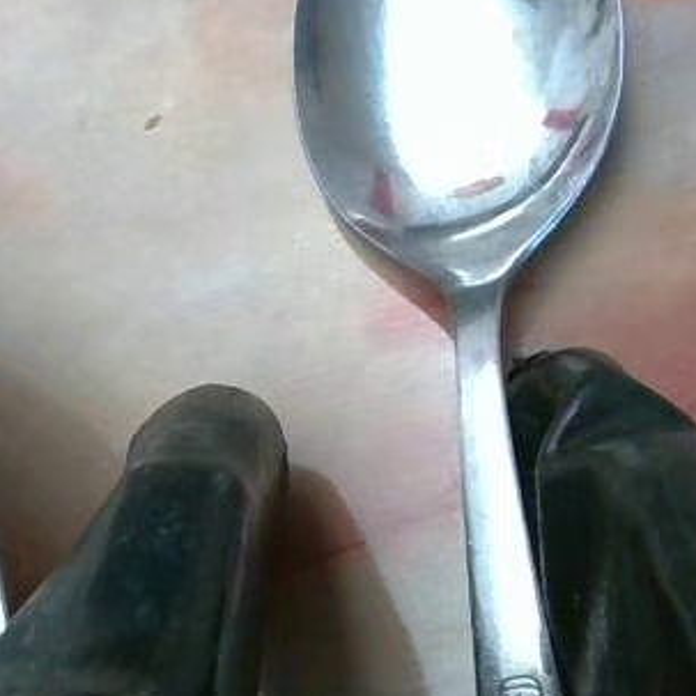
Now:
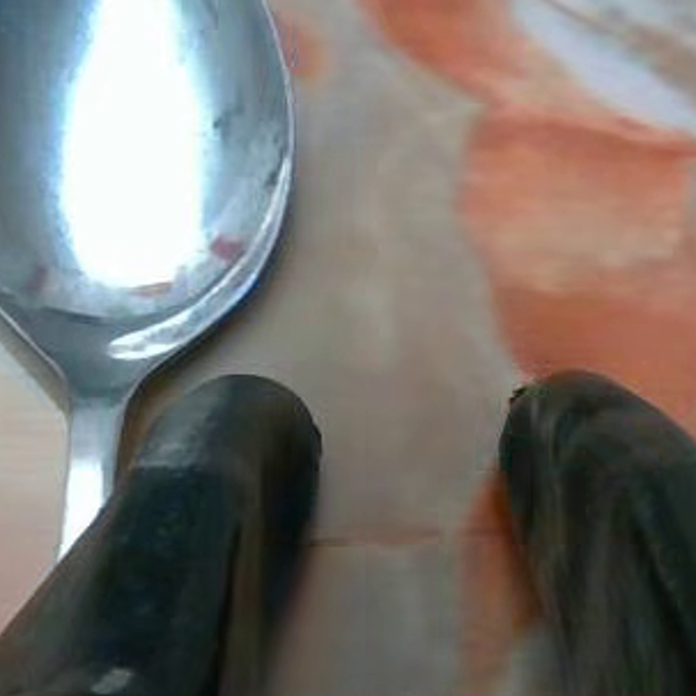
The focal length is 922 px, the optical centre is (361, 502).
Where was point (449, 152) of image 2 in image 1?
out of view
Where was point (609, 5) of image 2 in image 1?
out of view
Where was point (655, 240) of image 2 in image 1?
out of view
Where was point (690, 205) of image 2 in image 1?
out of view
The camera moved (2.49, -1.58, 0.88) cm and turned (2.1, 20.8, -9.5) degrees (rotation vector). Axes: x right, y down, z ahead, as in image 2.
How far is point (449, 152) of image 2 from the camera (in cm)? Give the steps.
In image 1: out of view, so can't triangulate
Estimated depth ≈ 13.3 cm
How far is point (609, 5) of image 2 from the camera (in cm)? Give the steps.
In image 1: out of view, so can't triangulate
Estimated depth ≈ 15.6 cm
